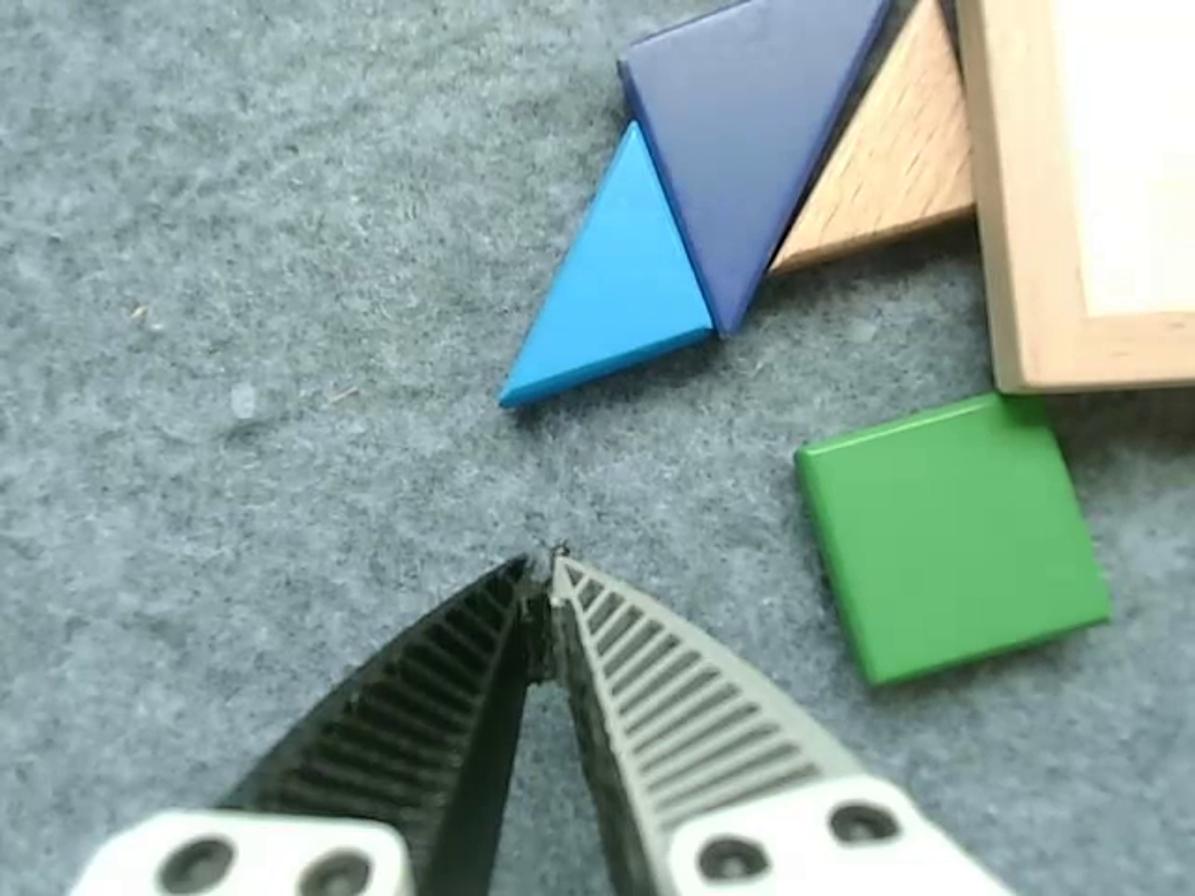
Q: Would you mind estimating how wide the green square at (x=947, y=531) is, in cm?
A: 3.5 centimetres
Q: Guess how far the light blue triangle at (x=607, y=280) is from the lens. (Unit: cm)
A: 12.6 centimetres
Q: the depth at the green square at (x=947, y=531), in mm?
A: 118 millimetres
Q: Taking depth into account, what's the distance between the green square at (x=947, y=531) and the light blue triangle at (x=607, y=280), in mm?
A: 60 millimetres
